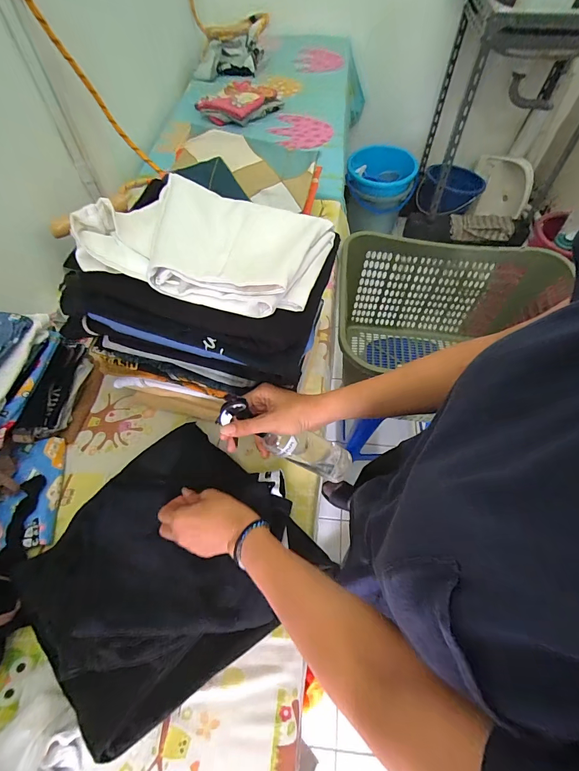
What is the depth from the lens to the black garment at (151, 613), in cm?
46.9
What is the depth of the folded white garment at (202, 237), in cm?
42.5
